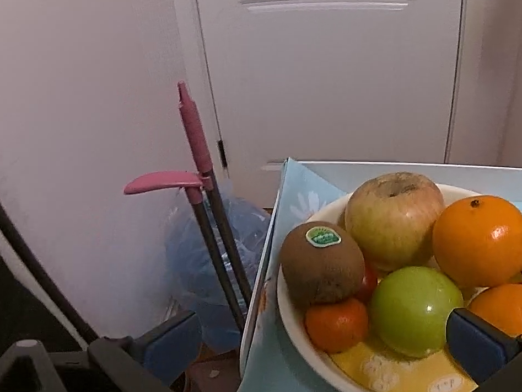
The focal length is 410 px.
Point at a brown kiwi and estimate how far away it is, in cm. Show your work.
Position in the image: (321, 261)
Edges: (309, 222), (335, 302)
Size in pixels = sqrt((335 - 309)^2 + (302 - 222)^2) = 84 px
True size: about 5.2 cm
Distance from the camera = focal length * true size / size in pixels = 410 * 5.2 / 84 = 25.4 cm
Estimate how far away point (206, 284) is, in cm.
87.3
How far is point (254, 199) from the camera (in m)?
1.53
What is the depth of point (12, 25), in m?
0.46
